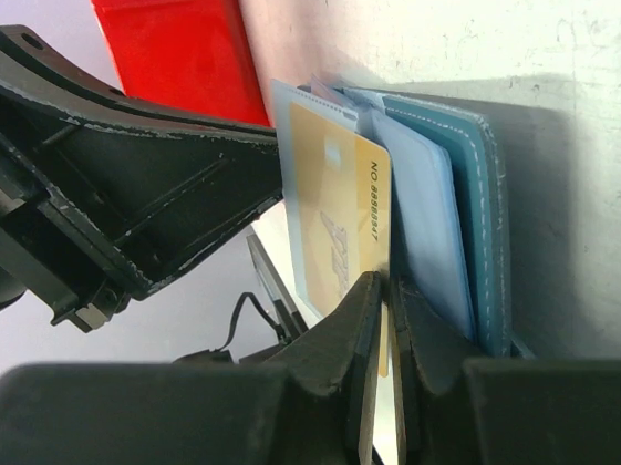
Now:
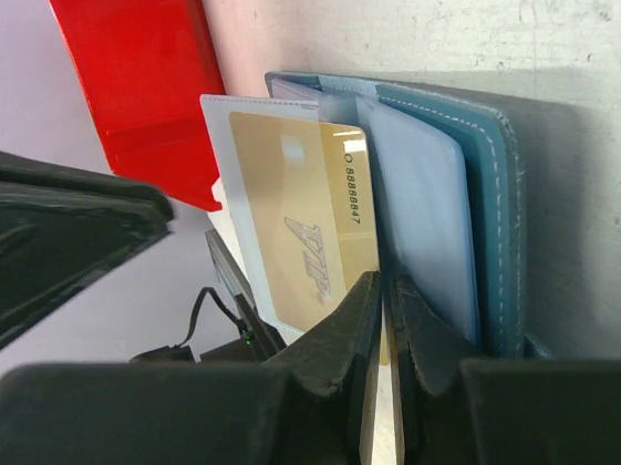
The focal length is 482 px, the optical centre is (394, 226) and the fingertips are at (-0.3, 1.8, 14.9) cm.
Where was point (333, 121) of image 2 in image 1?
[361, 134]
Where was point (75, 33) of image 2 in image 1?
[122, 51]
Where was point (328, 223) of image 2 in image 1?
[352, 225]
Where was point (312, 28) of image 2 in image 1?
[344, 43]
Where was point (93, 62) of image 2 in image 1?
[138, 80]
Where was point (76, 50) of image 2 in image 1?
[123, 68]
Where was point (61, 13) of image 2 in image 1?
[109, 31]
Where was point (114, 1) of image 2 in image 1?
[158, 18]
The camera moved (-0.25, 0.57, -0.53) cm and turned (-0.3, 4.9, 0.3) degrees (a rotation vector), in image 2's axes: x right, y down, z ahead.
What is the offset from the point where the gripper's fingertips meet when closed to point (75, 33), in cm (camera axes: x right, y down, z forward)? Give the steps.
In image 1: (122, 51)
Lens distortion: small, but the parallax is too slight for a reliable depth
Depth by eye ≈ 25.8 cm
Right of the camera ≈ -17.3 cm
Down from the camera ≈ -10.5 cm
Offset = (right, down, depth) - fingertips = (-17.3, -10.5, 25.8) - (-0.3, 1.8, 14.9) = (-17.0, -12.3, 10.9) cm
Between the fingers? no
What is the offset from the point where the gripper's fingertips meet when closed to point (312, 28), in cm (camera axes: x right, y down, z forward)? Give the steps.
In image 1: (344, 43)
Lens distortion: small
With the camera's turn undone = (344, 43) rotated by (0.3, -4.9, -0.3) degrees = (301, 38)
Disparity in x = 301 - 312 = -11 px
Pixels from centre = 301 - 394 = -93 px
Depth = (focal length × move right - pixels from centre × move ahead) / disparity = (482 × (-0.25) - (-93) × (-0.53)) / (-11) = (-120.5 - 49.29) / (-11) = -169.79 / (-11) = 15.4 cm
Right of the camera = (x - centre x) × depth / focal length = (312 - 394) × 15.4 / 482 = -2.6 cm
Down from the camera = (y - centre y) × depth / focal length = (28 - 226) × 15.4 / 482 = -6.3 cm
Offset = (right, down, depth) - fingertips = (-2.6, -6.3, 15.4) - (-0.3, 1.8, 14.9) = (-2.3, -8.1, 0.5) cm
Between the fingers? no
